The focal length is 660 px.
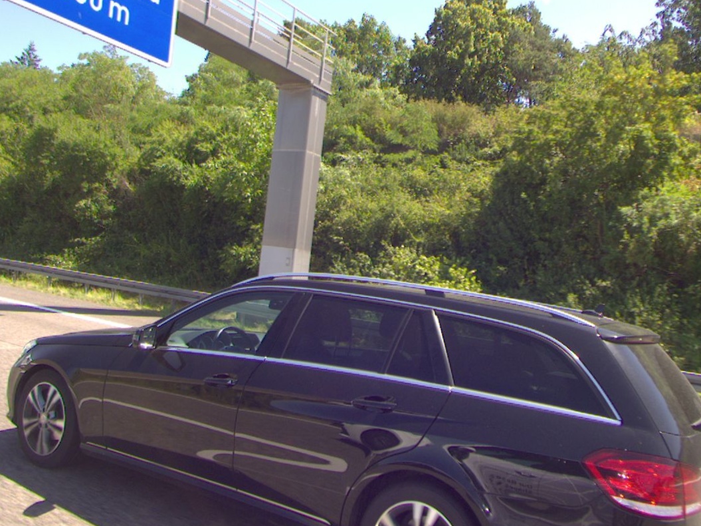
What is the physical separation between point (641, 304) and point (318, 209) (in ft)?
34.5

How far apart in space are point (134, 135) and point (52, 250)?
28.8 ft

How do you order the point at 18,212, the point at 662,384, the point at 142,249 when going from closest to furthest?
the point at 662,384, the point at 142,249, the point at 18,212

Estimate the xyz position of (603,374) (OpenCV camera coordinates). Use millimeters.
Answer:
(1049, 443, 2663)

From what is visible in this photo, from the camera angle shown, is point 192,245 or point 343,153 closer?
point 192,245

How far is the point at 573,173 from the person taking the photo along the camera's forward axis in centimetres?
1839

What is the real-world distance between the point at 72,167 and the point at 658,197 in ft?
72.5

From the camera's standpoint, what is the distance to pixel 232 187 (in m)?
20.2

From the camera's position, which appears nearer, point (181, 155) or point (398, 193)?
point (398, 193)

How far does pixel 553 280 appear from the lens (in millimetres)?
16728

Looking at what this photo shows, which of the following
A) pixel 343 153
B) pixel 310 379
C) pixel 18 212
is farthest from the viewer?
pixel 18 212

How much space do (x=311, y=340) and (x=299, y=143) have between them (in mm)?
15958

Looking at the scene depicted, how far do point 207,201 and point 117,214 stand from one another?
6382mm

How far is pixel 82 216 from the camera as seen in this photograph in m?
27.0

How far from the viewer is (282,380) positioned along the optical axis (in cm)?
349

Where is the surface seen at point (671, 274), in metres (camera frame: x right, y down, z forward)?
(8.25, 0.28, 16.51)

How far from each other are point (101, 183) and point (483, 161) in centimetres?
1565

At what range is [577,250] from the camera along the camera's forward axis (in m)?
17.7

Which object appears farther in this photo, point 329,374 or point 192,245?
point 192,245

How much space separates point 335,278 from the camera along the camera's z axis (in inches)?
790

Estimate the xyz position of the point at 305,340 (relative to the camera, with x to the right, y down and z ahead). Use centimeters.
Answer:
(-23, 39, 347)

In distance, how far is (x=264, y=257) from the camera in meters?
19.4

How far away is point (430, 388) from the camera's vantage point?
133 inches
